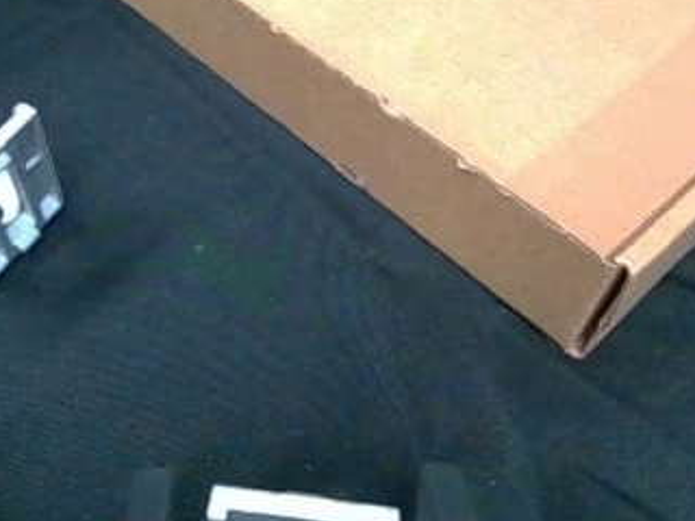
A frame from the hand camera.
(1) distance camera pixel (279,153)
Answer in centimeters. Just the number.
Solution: 25.8
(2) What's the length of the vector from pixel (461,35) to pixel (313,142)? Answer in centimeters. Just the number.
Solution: 7.1
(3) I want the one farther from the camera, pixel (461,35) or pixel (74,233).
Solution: pixel (461,35)
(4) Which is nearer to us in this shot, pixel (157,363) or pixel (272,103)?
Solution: pixel (157,363)
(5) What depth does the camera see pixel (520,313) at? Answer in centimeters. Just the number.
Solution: 23.7
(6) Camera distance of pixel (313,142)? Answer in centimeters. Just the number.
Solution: 25.7
